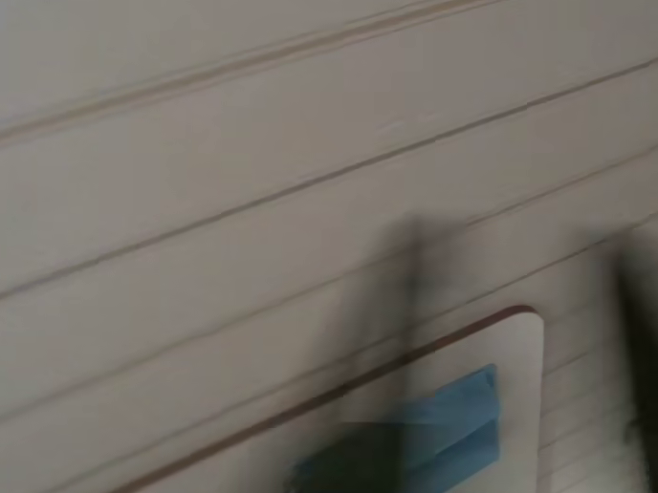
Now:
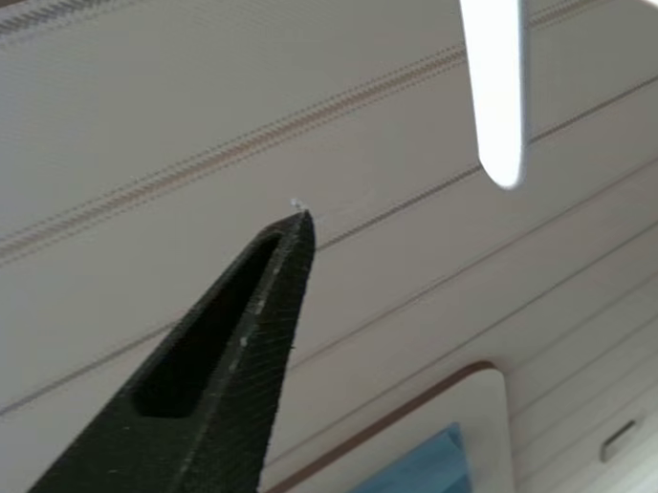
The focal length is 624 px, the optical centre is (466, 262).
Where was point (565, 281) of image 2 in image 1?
[613, 237]
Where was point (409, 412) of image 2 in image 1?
[451, 343]
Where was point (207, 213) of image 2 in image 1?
[298, 98]
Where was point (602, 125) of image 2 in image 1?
out of view
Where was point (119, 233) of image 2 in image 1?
[220, 103]
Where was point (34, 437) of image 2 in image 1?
[119, 292]
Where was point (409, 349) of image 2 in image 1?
[459, 277]
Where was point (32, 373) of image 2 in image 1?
[127, 227]
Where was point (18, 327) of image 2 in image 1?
[122, 178]
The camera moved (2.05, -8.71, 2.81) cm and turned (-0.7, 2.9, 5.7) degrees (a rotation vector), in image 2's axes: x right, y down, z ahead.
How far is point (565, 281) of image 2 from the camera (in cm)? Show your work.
Same point in image 1: (613, 237)
Lens distortion: small
Without the rotation = (613, 237) rotated by (0.7, -2.9, -5.7) degrees = (577, 217)
Shift in y = 217 - 281 = -64 px
Pixels from centre = 217 - 262 = -45 px
Depth = (focal length · move down - pixels from centre · move ahead) / shift = (624 · (-8.71) - (-45) · 2.81) / (-64) = (-5435.04 - (-126.45)) / (-64) = -5308.59 / (-64) = 82.9 cm
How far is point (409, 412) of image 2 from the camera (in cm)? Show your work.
Same point in image 1: (451, 343)
Lens distortion: small
Without the rotation = (451, 343) rotated by (0.7, -2.9, -5.7) degrees = (427, 338)
Shift in y = 338 - 412 = -74 px
Pixels from centre = 338 - 262 = 76 px
Depth = (focal length · move down - pixels from centre · move ahead) / shift = (624 · (-8.71) - 76 · 2.81) / (-74) = (-5435.04 - 213.56) / (-74) = -5648.6 / (-74) = 76.3 cm
